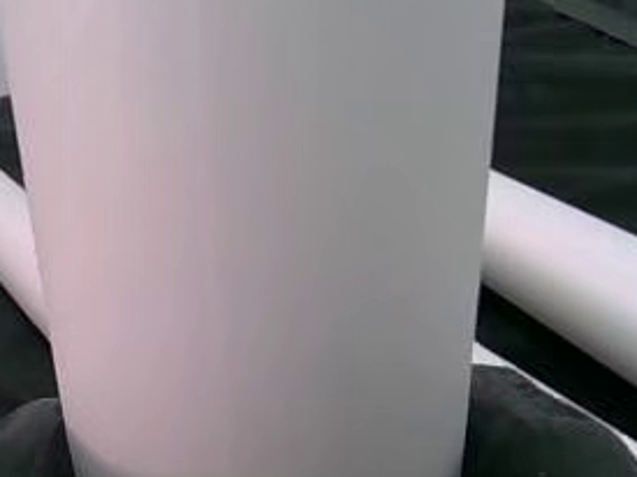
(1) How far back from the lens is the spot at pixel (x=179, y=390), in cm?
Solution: 6.5 cm.
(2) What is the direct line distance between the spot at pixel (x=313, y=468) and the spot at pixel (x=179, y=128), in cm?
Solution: 2.6 cm.
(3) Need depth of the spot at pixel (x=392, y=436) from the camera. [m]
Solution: 0.070 m.
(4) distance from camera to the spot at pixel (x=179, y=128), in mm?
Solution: 61 mm.
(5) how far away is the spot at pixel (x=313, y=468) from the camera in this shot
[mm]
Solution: 67 mm.
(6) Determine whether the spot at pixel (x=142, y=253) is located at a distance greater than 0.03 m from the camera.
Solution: Yes.
